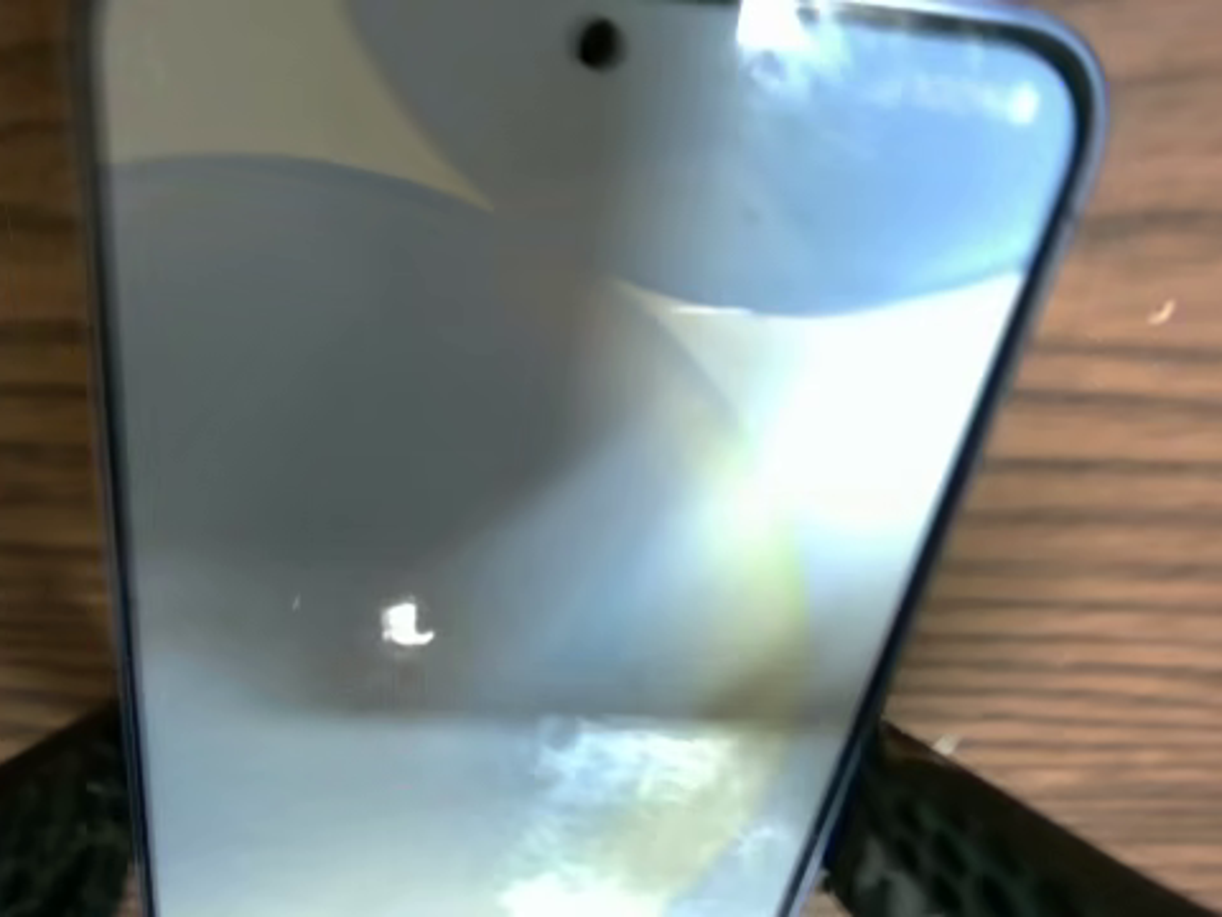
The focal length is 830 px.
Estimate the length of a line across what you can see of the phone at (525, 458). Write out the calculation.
Actual size ≈ 7.7 cm
Opposite edges: (105, 458), (971, 458)
Size in the image = 971 − 105 = 866 px
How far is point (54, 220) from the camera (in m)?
0.072
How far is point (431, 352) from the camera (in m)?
0.067
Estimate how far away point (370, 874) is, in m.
0.089
